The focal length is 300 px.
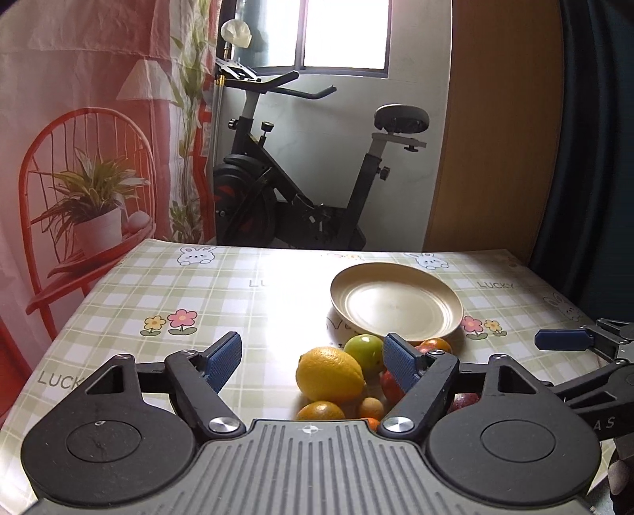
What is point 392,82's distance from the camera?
3.629 feet

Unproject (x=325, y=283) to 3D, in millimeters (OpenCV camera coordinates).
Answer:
(25, 26, 475)

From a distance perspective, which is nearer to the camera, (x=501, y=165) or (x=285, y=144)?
(x=501, y=165)

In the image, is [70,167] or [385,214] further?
[385,214]

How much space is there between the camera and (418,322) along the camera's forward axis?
1.261 ft

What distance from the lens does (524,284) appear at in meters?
0.500

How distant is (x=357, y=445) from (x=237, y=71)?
138.5cm

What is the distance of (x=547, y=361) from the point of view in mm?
305

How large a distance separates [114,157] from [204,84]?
1.854ft

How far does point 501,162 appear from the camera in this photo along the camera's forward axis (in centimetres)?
59.1

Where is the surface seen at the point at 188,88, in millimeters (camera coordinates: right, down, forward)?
(-409, -604, 804)

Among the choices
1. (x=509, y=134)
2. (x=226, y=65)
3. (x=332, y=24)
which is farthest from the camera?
(x=332, y=24)

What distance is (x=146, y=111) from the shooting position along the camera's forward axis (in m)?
0.610

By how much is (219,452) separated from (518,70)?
85.1 centimetres

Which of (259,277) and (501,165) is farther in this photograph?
(501,165)

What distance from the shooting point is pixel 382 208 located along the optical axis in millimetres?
1413

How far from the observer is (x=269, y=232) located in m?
1.322

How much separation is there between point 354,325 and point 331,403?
12.8cm

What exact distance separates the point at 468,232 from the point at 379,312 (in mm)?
465

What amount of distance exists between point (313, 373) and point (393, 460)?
0.210m

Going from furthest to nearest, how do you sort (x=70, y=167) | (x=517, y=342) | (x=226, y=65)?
(x=226, y=65) > (x=70, y=167) > (x=517, y=342)

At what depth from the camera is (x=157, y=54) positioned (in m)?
0.578

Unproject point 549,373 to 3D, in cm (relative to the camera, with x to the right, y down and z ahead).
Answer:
(32.4, 14.3, 28.6)
